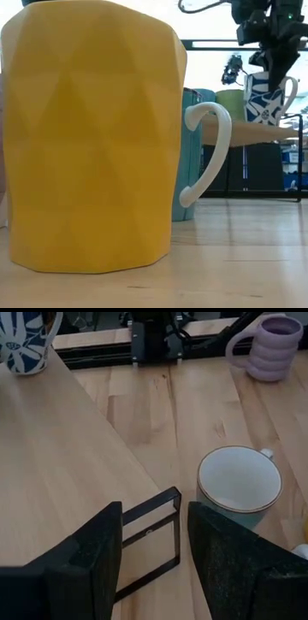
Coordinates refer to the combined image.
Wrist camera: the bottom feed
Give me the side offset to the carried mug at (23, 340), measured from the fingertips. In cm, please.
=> 16.4 cm to the left
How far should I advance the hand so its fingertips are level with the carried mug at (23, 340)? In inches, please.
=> 12.5 in
